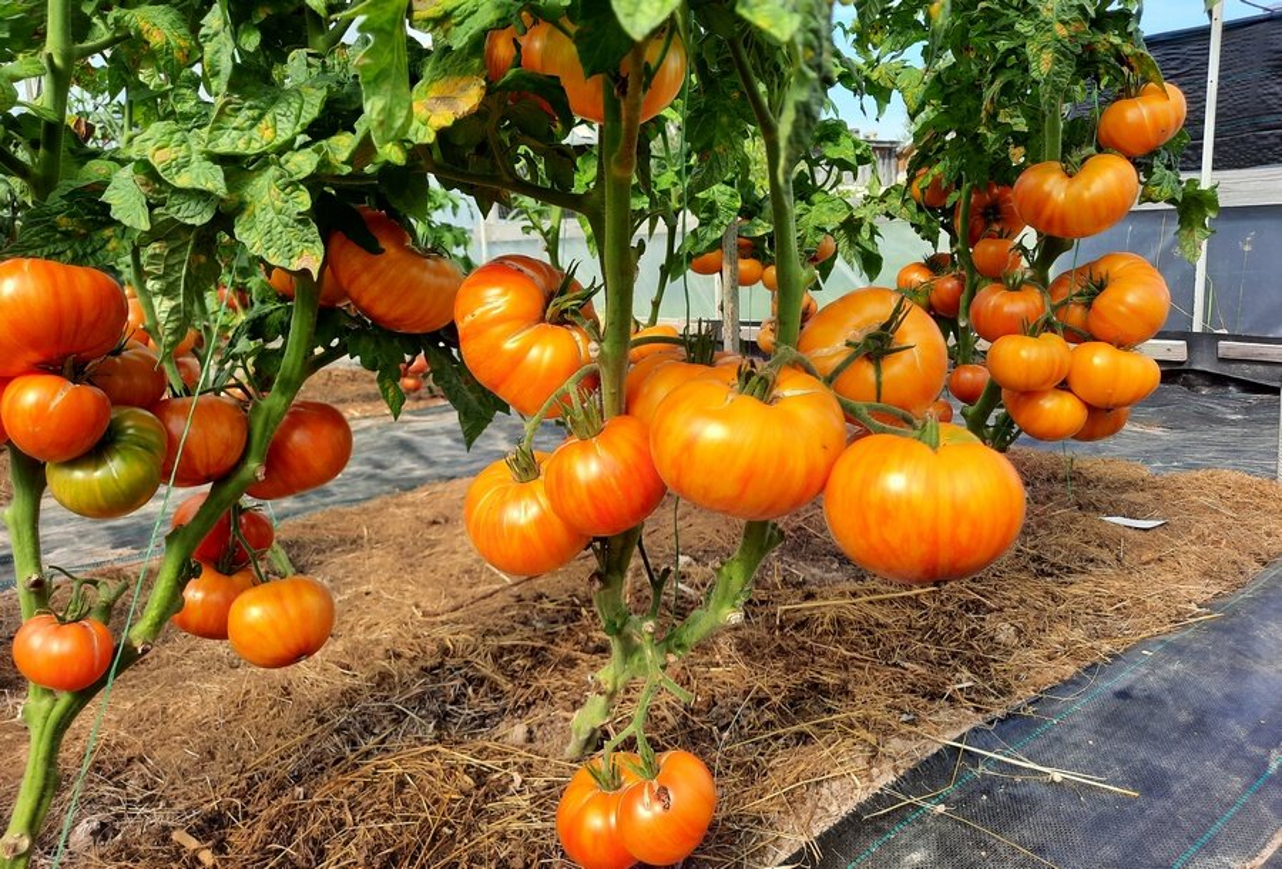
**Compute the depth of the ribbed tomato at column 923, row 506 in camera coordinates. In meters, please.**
About 0.515 metres.

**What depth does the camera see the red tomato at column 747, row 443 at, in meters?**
About 0.518 metres.

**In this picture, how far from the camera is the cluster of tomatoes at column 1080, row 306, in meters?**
About 1.108 metres.

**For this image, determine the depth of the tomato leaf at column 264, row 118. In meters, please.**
About 0.593 metres.

